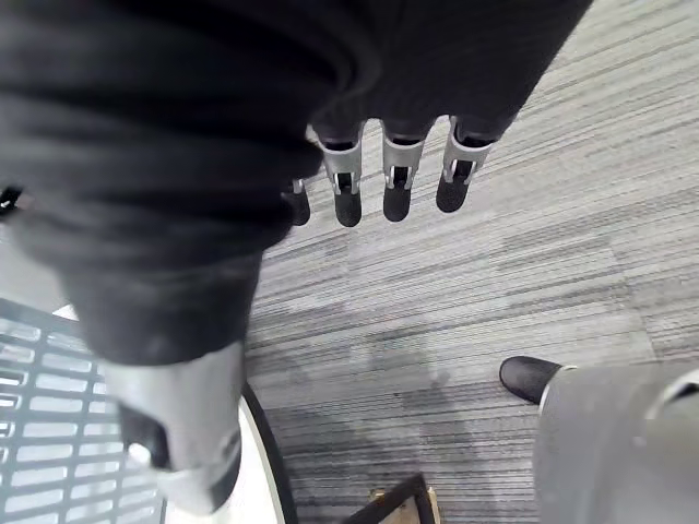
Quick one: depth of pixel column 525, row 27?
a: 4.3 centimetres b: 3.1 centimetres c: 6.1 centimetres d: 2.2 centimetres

c

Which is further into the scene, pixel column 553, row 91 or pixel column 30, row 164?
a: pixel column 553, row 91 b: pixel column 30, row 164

a

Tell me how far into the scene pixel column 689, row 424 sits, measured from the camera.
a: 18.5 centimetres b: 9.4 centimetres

a

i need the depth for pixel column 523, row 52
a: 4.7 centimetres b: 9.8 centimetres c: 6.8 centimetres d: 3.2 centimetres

c

